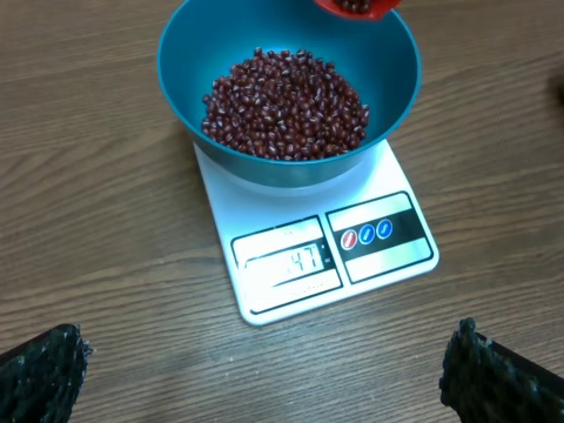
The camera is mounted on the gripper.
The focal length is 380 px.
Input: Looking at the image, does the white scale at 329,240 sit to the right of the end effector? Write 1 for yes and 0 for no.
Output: 1
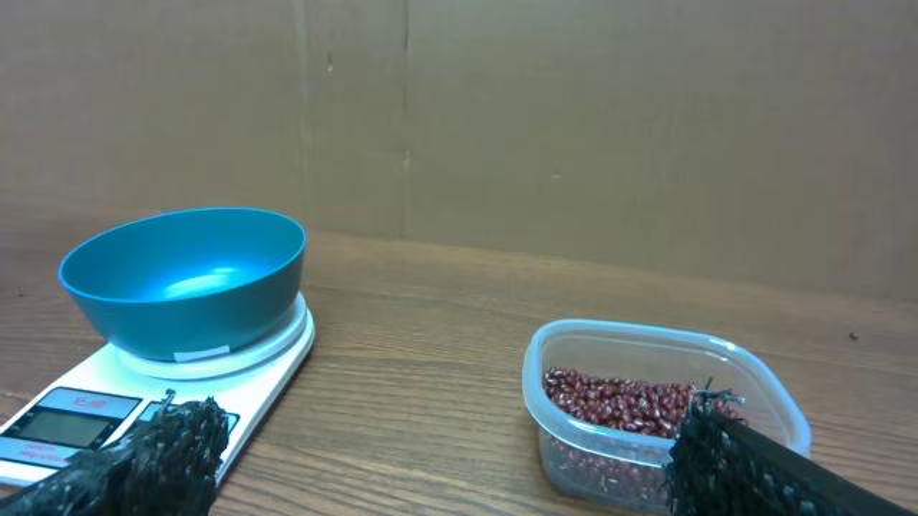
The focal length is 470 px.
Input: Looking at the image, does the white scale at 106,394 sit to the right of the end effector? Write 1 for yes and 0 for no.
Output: 0
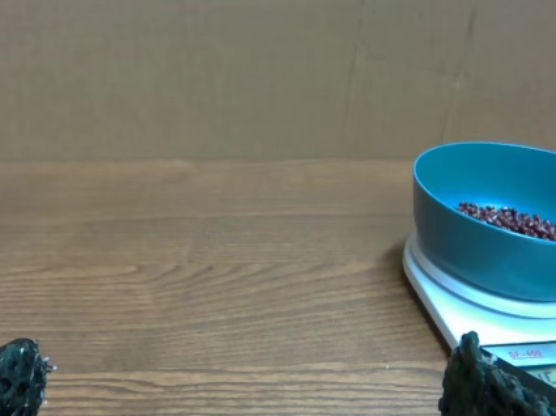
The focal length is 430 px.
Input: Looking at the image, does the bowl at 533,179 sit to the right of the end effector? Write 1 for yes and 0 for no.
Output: 1
